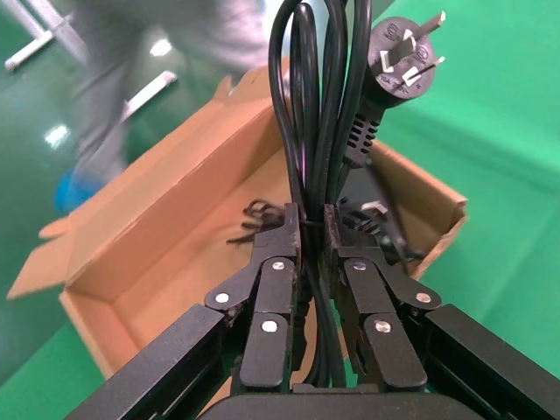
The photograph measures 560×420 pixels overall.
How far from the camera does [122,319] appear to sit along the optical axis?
319mm

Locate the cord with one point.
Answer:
(315,131)

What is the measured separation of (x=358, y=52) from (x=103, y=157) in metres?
1.576

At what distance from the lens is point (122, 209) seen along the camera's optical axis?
1.150 ft

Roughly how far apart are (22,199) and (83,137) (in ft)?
1.125

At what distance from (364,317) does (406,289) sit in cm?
2.0

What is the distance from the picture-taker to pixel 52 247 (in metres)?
0.378

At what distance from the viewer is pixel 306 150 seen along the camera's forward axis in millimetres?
164

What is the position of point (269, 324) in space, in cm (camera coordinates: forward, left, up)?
(9.4, 0.3, -2.8)

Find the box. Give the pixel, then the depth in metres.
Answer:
[155,219], 0.320 metres

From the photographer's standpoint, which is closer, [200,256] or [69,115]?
[200,256]

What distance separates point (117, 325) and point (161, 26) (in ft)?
6.336

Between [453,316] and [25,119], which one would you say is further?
[25,119]

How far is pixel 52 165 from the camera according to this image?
1.583 m

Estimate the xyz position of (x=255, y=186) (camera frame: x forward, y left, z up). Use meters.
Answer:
(0.355, 0.023, 0.021)

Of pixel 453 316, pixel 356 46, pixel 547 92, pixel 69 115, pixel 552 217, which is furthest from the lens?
pixel 69 115

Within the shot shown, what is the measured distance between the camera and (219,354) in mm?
101

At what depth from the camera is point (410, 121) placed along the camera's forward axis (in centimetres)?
34.7

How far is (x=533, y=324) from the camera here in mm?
247
